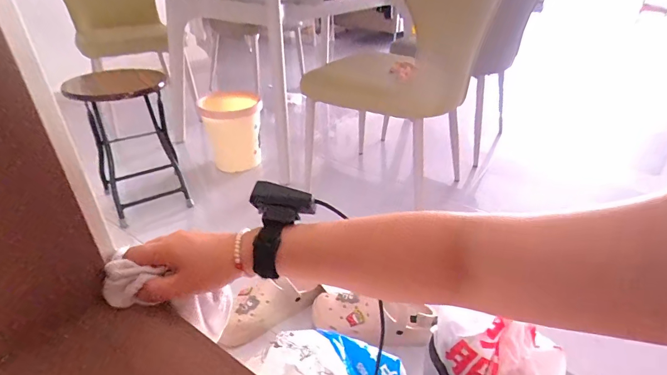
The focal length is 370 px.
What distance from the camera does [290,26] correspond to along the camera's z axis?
201.7 centimetres

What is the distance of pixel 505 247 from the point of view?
32.6 centimetres

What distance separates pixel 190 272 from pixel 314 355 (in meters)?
0.323

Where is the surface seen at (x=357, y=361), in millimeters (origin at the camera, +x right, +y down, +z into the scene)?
(41, 305, 656)

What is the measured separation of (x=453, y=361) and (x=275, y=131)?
125.5 cm

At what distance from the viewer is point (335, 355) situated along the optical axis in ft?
2.094

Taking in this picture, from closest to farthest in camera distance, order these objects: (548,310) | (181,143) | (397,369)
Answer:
(548,310) → (397,369) → (181,143)

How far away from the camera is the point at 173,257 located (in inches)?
15.64

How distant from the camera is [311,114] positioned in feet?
4.867

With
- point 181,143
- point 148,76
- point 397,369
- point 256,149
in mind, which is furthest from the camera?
point 181,143

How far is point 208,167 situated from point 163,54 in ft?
2.961

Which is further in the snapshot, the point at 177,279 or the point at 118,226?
the point at 118,226

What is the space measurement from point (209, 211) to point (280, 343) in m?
1.393

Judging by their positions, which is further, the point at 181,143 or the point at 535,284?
the point at 181,143

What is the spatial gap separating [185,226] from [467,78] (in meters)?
1.208

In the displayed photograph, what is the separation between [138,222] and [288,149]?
0.688 m

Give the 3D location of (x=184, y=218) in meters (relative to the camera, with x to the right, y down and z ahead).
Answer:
(-0.558, 0.116, 1.403)

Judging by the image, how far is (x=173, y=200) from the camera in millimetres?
1360

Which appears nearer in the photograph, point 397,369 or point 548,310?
point 548,310

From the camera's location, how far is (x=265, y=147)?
169.2 cm

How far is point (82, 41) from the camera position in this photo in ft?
6.704

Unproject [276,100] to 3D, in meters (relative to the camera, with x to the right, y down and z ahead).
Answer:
(-0.245, -0.371, 1.607)

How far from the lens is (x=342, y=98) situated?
3.818 feet
